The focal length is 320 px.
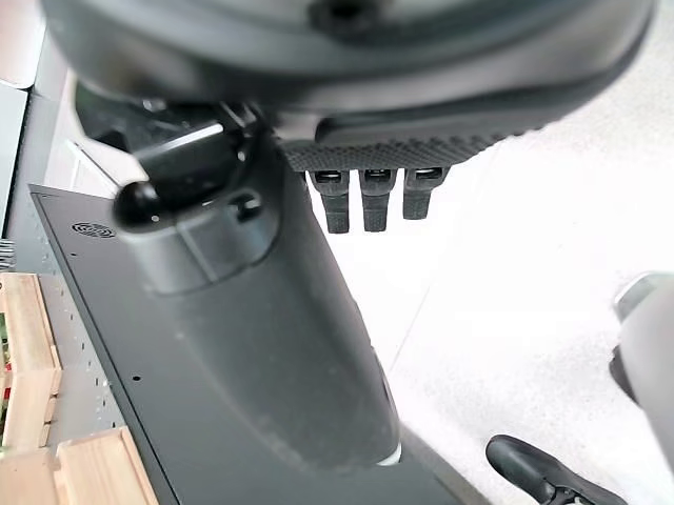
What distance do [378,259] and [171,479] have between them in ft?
1.550

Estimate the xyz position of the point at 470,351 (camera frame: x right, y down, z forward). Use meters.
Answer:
(0.233, 0.155, 0.535)

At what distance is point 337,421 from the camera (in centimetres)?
7.4

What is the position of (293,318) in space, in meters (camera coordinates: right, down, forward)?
(-0.008, 0.011, 0.062)

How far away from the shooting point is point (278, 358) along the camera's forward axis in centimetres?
6.4

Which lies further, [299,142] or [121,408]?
[121,408]

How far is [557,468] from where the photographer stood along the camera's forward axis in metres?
0.456

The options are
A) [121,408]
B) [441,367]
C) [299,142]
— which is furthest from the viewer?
[441,367]

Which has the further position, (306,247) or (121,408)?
(121,408)

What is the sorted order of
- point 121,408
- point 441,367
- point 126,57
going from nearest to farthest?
point 126,57, point 121,408, point 441,367

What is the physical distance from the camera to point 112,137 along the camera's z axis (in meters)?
0.053

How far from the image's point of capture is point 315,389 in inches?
2.72

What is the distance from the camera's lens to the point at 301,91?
0.051 metres

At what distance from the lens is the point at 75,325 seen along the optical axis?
0.565 meters

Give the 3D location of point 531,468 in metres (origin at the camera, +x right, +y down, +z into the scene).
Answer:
(0.295, 0.310, 0.464)

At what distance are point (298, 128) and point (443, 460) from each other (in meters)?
0.643

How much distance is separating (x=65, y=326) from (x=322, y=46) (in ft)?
2.529

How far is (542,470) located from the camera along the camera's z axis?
1.501 ft

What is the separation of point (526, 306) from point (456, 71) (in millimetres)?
543

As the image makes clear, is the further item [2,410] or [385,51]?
[2,410]

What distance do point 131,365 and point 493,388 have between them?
58.8 cm

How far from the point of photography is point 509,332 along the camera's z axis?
0.508 metres

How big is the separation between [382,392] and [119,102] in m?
0.083
